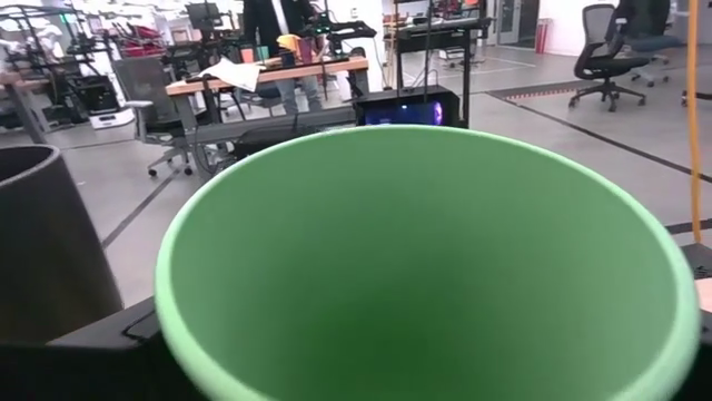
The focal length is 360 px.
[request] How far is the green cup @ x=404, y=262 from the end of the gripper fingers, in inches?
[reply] Approximately 0.4 in
